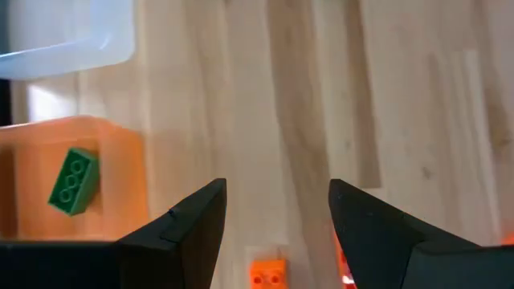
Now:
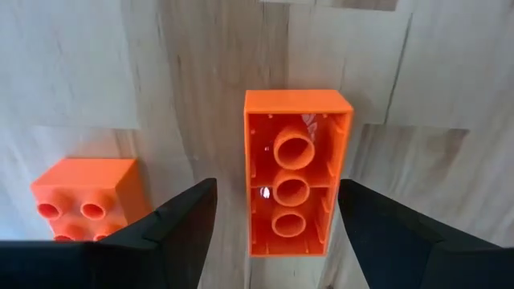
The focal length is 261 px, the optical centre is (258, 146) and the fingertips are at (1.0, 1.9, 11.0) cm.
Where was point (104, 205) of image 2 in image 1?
[278, 277]
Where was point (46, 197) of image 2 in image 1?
[256, 274]
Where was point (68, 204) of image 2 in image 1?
[263, 277]
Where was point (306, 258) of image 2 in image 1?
out of view
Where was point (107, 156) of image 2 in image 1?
[271, 259]
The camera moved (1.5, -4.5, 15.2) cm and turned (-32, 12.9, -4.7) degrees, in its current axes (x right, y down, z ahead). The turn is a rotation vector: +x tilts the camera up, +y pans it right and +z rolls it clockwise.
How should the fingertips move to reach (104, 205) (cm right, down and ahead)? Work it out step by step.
Match in image 1: (278, 277)
Lens distortion: small
Corrected for the turn = (278, 277) rotated by (32, -12.9, 4.7) degrees = (214, 120)
Disparity in x = 214 - 104 = 110 px
Pixels from centre = 214 - 258 = -44 px
Depth = (focal length * move right - pixels from centre * move ahead) / disparity = (261 * 1.5 - (-44) * 15.2) / 110 = (391.5 - (-668.8)) / 110 = 1060.3 / 110 = 9.6 cm
Right of the camera = (x - centre x) * depth / focal length = (104 - 258) * 9.6 / 261 = -5.7 cm
Down from the camera = (y - centre y) * depth / focal length = (205 - 146) * 9.6 / 261 = 2.2 cm
Offset = (right, down, depth) - fingertips = (-5.7, 2.2, 9.6) - (1.0, 1.9, 11.0) = (-6.7, 0.3, -1.4) cm
Would closing now pinch that exact spot? no
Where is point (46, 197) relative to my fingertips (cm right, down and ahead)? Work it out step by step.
Match in image 1: (256, 274)
Lens distortion: small
Corrected for the turn = (256, 274) rotated by (32, -12.9, 4.7) degrees = (194, 117)
Disparity in x = 194 - 46 = 148 px
Pixels from centre = 194 - 258 = -64 px
Depth = (focal length * move right - pixels from centre * move ahead) / disparity = (261 * 1.5 - (-64) * 15.2) / 148 = (391.5 - (-972.8)) / 148 = 1364.3 / 148 = 9.2 cm
Right of the camera = (x - centre x) * depth / focal length = (46 - 258) * 9.2 / 261 = -7.5 cm
Down from the camera = (y - centre y) * depth / focal length = (197 - 146) * 9.2 / 261 = 1.8 cm
Offset = (right, down, depth) - fingertips = (-7.5, 1.8, 9.2) - (1.0, 1.9, 11.0) = (-8.5, -0.1, -1.8) cm
Would closing now pinch that exact spot? no
